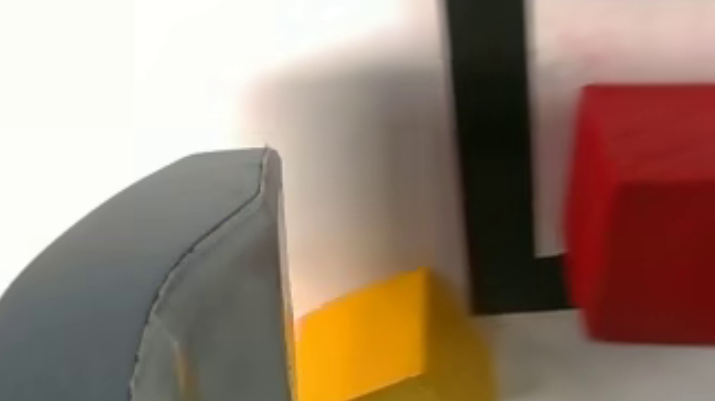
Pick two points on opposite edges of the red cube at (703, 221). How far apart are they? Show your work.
True span ≈ 5.4 cm
Opposite edges: (699, 345), (709, 87)
Span in pixels = √((709 − 699)² + (345 − 87)²) = 258 px
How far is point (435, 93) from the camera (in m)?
0.195
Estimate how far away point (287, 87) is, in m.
0.198
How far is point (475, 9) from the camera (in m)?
0.182
